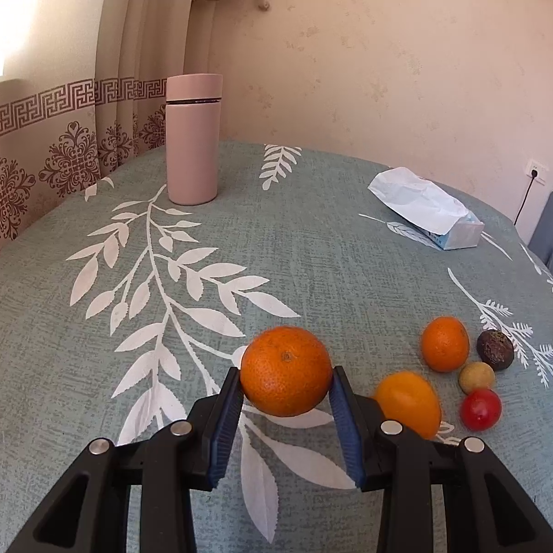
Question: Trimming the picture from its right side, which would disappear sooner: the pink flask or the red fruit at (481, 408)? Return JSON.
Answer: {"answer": "the red fruit"}

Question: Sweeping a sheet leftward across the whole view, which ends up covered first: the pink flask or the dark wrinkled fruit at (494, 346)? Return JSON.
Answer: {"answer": "the dark wrinkled fruit"}

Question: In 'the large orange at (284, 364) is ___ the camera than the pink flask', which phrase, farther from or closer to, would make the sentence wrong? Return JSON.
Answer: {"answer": "farther from"}

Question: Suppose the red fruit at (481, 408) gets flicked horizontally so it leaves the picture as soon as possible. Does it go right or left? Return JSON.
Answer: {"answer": "right"}

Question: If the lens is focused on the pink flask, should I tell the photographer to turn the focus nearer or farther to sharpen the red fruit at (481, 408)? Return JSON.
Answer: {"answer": "nearer"}

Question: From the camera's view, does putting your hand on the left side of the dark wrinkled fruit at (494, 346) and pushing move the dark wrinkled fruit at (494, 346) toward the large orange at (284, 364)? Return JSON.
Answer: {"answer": "no"}

